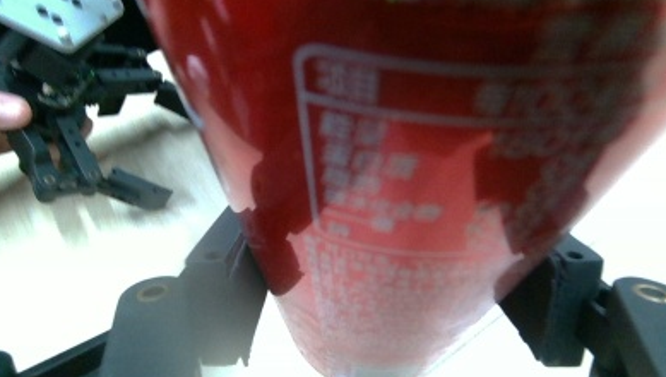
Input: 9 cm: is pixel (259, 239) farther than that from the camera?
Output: No.
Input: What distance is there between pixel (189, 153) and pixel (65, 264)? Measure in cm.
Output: 12 cm.
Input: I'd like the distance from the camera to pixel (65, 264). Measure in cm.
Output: 25 cm.
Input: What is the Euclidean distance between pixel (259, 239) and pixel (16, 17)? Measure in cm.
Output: 22 cm.
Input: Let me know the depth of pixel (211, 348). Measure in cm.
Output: 7 cm.
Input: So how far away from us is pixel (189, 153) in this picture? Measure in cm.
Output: 31 cm.
